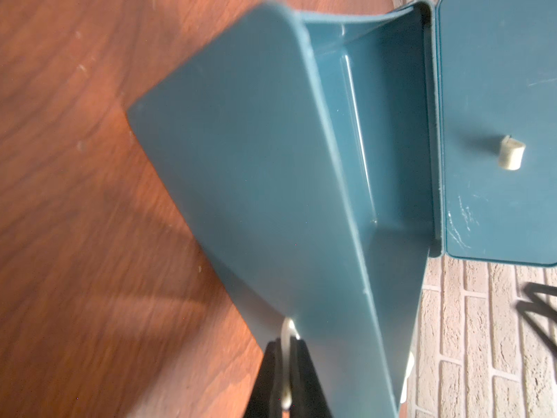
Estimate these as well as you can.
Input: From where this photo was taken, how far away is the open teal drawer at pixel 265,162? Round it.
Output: Approximately 6 cm.
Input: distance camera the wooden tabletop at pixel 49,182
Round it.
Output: Approximately 6 cm.
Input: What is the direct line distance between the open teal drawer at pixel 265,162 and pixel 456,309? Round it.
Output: Approximately 69 cm.
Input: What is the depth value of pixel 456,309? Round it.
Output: Approximately 54 cm.
